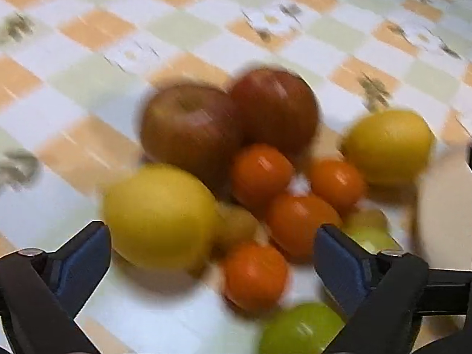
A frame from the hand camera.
need width of the lemon located at (161, 218)
I need it in cm. Just the number.

6.0

Estimate depth: the green fruit located at (302, 330). I need it in cm. Just the number.

18.6

the lemon located at (161, 218) vs the beige plate located at (469, 216), which is further away

beige plate

